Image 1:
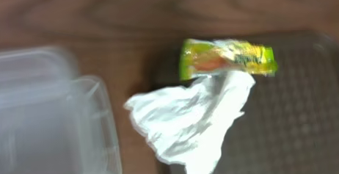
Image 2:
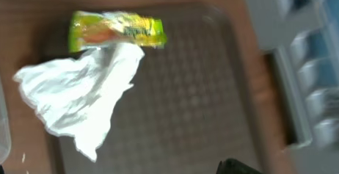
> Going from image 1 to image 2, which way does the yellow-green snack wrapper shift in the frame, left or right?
left
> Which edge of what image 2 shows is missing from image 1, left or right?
right
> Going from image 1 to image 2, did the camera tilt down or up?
down
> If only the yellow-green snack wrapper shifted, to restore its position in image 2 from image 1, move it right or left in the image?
left
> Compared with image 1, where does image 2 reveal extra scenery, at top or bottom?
bottom
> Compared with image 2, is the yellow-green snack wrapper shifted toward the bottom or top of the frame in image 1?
bottom
